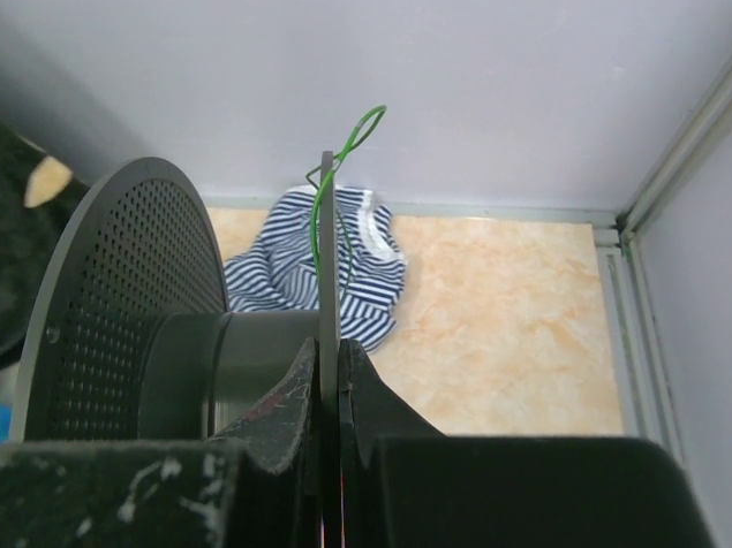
Distance of the black spool at 127,297 from the lens, in centimeters? Answer in JSON.
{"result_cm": 14.8}
Is pixel 689,136 less than 100 centimetres out from the lens? Answer in JSON.
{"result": true}
What's the as-the-crow-flies distance from pixel 141,276 to the black spool at 127,297, in centimeters? Answer in JSON.
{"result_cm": 1.1}
Give me the range from the camera to pixel 141,276. Report lengths in centimeters. Answer in JSON.
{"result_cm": 15.6}
Kindly provide the distance between pixel 639,434 and pixel 460,387. Report lengths in centimeters. Answer in JSON.
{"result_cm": 20.4}
